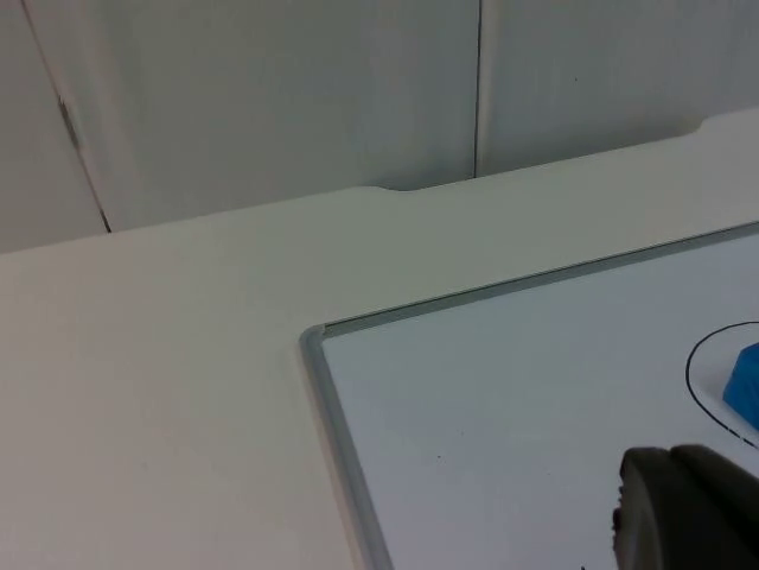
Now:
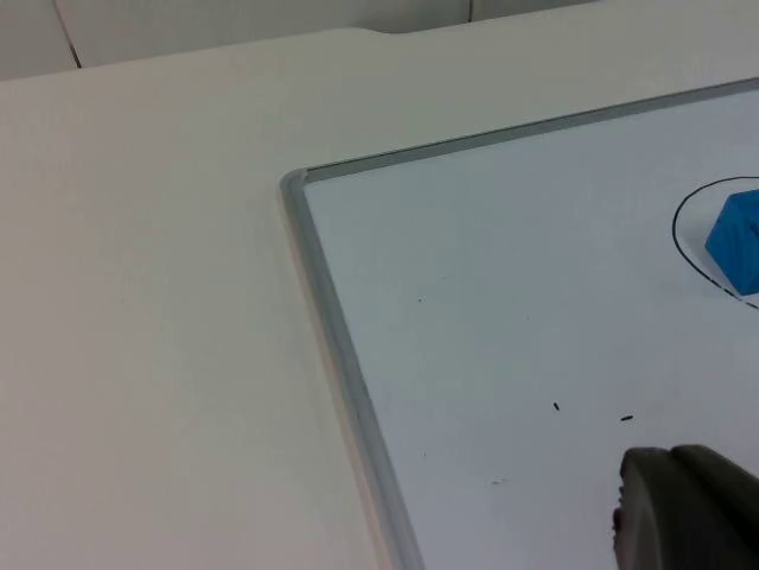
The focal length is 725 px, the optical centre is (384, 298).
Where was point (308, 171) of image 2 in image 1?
[327, 327]
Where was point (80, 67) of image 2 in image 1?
[108, 231]
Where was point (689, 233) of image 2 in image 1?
[704, 379]
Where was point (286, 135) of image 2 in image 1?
[304, 291]
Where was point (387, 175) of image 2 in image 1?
[403, 327]
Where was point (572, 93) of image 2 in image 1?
[578, 242]
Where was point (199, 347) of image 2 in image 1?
[218, 514]
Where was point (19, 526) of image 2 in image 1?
out of view
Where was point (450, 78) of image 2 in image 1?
[460, 231]
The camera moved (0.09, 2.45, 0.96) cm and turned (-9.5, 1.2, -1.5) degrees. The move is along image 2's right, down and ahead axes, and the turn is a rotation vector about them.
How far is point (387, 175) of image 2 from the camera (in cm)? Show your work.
Same point in image 1: (403, 327)
Lens distortion: small
Without the rotation = (403, 327) rotated by (9.5, -1.2, 1.5) degrees = (389, 207)
Parallax in y = 207 - 175 = 32 px
Pixels from centre = 207 - 298 = -91 px
Depth = (focal length × move down - pixels from centre × move ahead) / parallax = (725 × 2.45 - (-91) × 0.96) / 32 = (1776.25 - (-87.36)) / 32 = 1863.61 / 32 = 58.2 cm
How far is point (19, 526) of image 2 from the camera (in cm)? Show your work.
Same point in image 1: out of view, so can't triangulate
Estimated depth ≈ 39.3 cm
